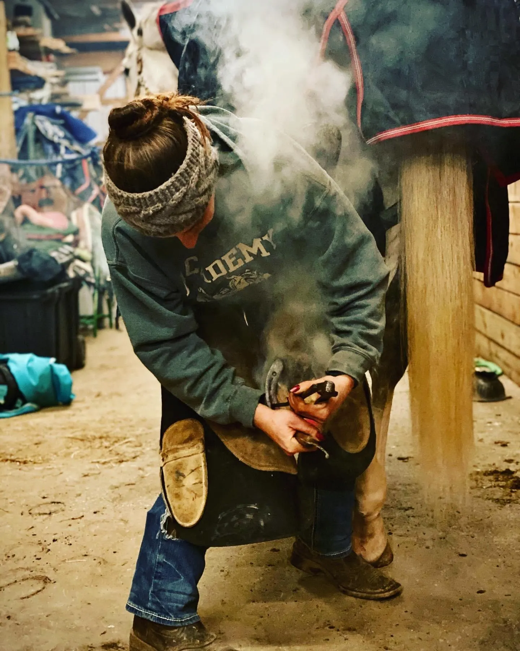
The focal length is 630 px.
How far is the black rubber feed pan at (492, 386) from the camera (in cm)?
269.1
